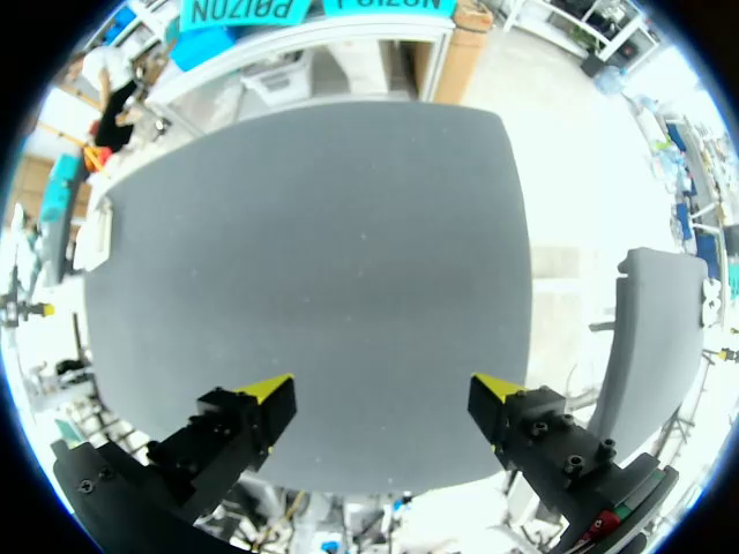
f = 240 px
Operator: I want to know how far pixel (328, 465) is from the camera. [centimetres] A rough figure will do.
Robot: 33 centimetres
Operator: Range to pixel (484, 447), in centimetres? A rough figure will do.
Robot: 33 centimetres
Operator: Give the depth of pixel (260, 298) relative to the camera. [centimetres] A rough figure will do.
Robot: 33 centimetres
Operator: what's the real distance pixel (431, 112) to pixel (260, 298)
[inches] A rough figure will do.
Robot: 16 inches
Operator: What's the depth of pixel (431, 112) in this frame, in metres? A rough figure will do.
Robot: 0.33 metres
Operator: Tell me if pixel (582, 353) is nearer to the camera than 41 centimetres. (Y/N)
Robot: N
